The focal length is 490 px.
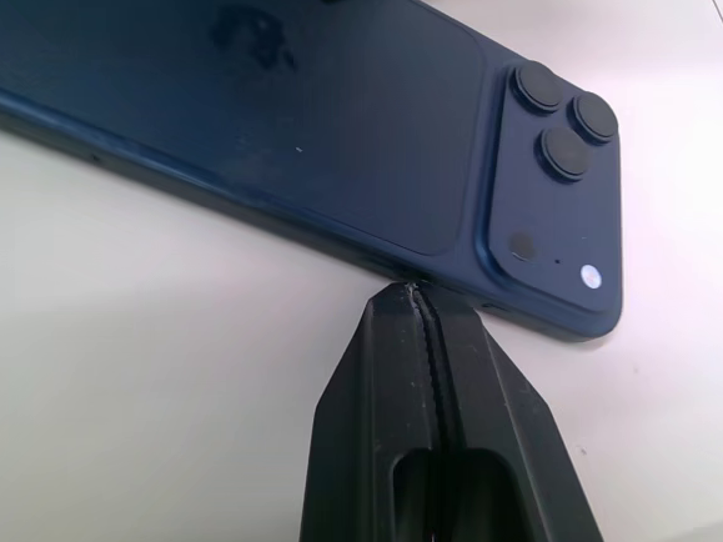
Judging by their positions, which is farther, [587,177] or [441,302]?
[587,177]

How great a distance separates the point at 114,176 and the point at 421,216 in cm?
6.1

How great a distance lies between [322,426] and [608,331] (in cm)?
8.4

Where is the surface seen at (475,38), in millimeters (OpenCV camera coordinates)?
(31, -63, 132)

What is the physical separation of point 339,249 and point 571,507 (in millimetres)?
57

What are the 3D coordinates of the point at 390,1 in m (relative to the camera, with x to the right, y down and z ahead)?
(0.007, -0.069, 0.125)

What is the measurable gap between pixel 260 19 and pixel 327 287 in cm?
5.9

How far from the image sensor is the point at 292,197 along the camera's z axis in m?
0.092

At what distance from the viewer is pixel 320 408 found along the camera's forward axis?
0.219ft

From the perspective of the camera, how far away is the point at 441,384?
0.210 ft

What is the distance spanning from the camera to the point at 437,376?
66mm

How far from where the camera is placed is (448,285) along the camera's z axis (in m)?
0.100

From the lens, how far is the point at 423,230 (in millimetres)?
99

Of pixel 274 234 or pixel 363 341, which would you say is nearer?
pixel 363 341

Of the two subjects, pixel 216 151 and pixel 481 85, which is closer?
pixel 216 151

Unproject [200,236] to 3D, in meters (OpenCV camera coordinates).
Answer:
(-0.033, -0.007, 0.100)

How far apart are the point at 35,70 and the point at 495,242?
93 millimetres

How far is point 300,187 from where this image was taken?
3.67 inches

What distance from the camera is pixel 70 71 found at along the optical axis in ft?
0.284

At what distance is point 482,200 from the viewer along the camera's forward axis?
0.111 metres

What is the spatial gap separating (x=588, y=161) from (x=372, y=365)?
92mm
